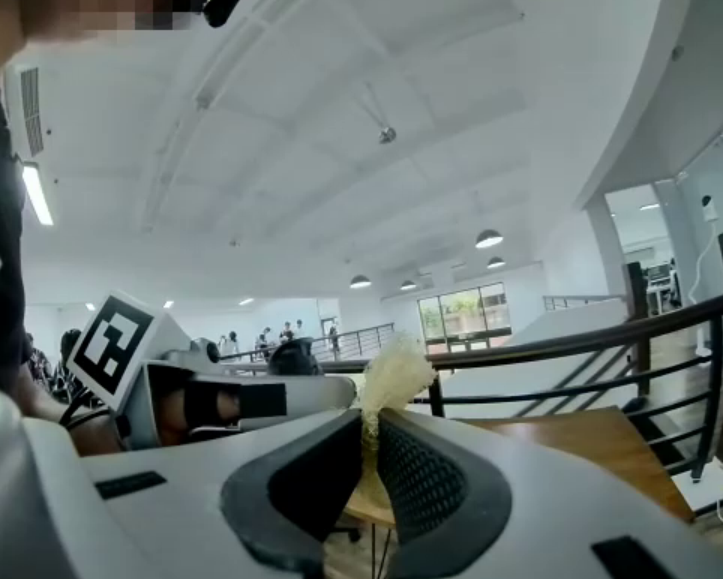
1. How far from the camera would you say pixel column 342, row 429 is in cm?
roughly 9 centimetres
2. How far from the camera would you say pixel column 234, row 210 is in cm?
roughly 382 centimetres
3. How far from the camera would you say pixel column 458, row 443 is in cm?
roughly 7 centimetres
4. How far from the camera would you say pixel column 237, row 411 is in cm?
roughly 12 centimetres
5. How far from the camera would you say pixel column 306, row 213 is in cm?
roughly 454 centimetres
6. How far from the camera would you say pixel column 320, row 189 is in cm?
roughly 389 centimetres
